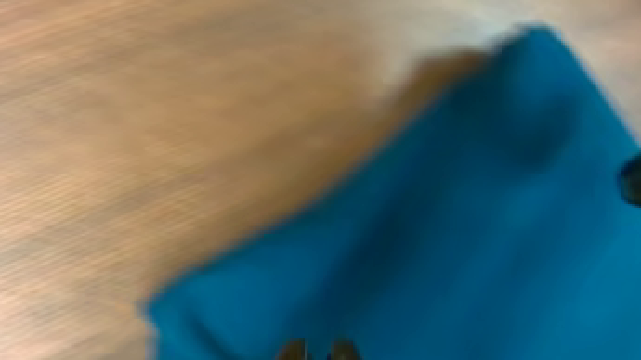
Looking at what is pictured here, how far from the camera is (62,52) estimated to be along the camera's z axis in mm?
250

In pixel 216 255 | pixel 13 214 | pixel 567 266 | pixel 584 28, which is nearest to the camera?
pixel 13 214

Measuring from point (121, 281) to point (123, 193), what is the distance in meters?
0.04

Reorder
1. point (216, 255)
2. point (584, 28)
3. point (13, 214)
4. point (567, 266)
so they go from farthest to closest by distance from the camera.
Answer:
1. point (584, 28)
2. point (567, 266)
3. point (216, 255)
4. point (13, 214)

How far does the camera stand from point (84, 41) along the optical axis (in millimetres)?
252

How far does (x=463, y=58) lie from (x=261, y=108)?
109 millimetres

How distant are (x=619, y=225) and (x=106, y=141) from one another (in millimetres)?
246

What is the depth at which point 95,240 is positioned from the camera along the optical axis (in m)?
0.25

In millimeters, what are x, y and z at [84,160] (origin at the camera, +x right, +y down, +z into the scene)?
(-99, -8, 253)

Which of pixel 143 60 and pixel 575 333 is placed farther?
pixel 575 333

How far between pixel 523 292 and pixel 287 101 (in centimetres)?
14.2

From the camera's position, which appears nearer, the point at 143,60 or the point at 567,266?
the point at 143,60

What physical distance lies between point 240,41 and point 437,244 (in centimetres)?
12.8

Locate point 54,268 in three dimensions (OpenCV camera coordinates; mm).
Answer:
(-109, 36, 249)

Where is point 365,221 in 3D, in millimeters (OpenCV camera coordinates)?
(20, 19, 274)

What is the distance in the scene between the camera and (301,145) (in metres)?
0.28

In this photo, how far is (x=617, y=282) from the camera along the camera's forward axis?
0.30m

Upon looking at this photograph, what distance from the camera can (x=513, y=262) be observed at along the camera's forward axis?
0.926 feet

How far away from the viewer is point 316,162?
0.929 ft

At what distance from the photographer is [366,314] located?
0.27m

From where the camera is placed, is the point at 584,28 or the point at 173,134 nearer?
the point at 173,134

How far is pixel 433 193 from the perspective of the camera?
0.914 ft

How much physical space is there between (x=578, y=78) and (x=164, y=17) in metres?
0.20
